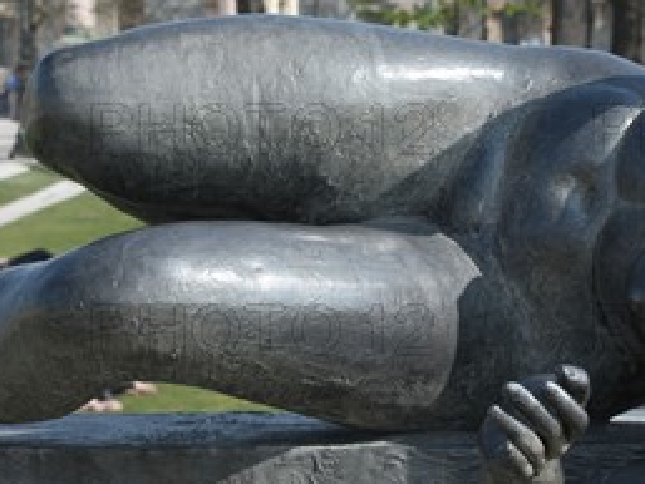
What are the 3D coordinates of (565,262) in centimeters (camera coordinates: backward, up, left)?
(-412, -3, -42)

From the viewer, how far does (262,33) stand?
14.0ft

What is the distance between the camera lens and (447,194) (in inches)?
170

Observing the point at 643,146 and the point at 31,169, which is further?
the point at 31,169

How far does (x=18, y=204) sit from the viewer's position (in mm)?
32489

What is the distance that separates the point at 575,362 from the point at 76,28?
176 ft

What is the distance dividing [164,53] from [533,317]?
797 mm

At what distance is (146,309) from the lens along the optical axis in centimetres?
396

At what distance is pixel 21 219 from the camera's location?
96.7 ft

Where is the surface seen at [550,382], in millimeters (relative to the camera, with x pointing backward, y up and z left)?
(-3505, -206, -335)

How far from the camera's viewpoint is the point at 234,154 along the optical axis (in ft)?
13.9

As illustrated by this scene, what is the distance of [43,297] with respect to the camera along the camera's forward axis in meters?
4.02

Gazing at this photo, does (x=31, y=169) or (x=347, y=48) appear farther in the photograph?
(x=31, y=169)

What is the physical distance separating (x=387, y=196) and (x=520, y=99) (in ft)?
0.98

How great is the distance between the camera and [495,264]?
13.8 ft

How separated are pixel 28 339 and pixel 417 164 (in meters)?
0.78

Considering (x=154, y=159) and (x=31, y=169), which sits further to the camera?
(x=31, y=169)

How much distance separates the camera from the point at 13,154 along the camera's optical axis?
4207 cm

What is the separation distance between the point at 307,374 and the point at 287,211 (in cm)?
40

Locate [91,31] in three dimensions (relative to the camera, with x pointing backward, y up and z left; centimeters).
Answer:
(-5689, 503, 550)

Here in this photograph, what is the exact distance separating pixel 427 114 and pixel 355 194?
0.20 meters
